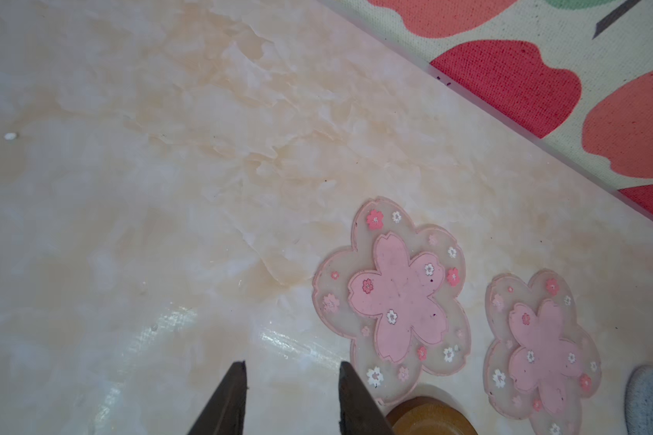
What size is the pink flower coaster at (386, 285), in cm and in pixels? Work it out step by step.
Physical size ≈ 14.8 cm
Edges: (352, 226), (451, 373)
Size in the image = √((451 − 352)² + (373 − 226)²) = 177 px
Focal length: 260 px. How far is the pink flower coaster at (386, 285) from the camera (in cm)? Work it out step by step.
Distance = focal length × physical size ÷ size in the image = 260 × 14.8 ÷ 177 = 21.7 cm
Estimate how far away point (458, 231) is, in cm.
25.8
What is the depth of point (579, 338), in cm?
27.3
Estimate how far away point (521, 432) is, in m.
0.234
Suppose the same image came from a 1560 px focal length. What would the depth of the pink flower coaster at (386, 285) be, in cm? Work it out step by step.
Distance = focal length × physical size ÷ size in the image = 1560 × 14.8 ÷ 177 = 130.4 cm
